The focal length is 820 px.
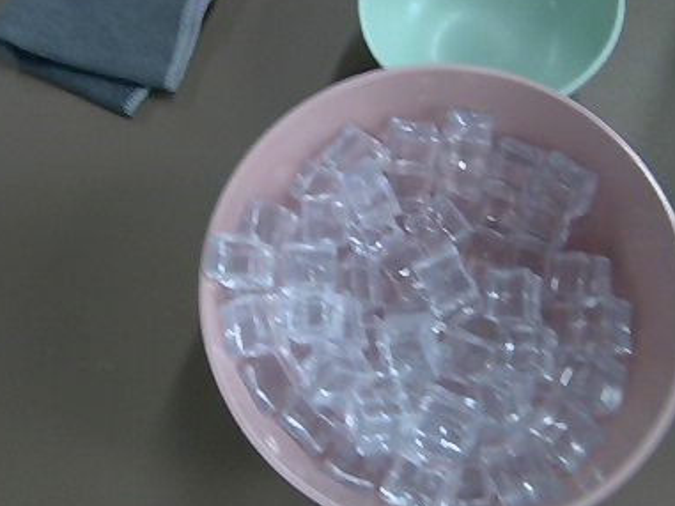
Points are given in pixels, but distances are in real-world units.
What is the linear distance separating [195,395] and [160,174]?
0.131 metres

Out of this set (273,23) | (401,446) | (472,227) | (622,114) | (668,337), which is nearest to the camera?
(668,337)

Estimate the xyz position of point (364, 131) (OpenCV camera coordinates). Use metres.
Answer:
(0.012, -0.057, 0.380)

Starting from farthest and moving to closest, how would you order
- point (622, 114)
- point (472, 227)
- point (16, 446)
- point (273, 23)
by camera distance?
point (273, 23), point (622, 114), point (16, 446), point (472, 227)

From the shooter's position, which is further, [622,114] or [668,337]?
[622,114]

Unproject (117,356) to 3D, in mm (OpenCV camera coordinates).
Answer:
(-119, 56, 444)

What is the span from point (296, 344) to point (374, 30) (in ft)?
0.607

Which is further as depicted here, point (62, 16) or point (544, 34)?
point (62, 16)

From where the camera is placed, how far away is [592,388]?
1.174 ft

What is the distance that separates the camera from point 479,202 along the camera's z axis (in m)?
0.394

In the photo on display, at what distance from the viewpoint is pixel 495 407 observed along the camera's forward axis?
372 mm

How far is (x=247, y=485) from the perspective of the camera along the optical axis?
0.418m

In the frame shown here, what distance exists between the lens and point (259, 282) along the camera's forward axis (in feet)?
1.197

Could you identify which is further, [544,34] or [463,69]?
[544,34]

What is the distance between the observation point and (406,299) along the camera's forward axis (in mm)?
393

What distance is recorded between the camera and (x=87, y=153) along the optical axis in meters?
0.483

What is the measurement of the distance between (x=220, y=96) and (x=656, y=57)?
253mm

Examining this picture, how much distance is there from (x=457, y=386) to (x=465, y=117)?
12.3 cm

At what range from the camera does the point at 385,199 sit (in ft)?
1.279

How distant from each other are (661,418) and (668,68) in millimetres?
233

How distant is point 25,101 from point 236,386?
0.858 ft

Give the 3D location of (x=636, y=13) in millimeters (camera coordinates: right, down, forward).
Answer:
(175, -140, 481)

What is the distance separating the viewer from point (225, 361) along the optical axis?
34.7cm
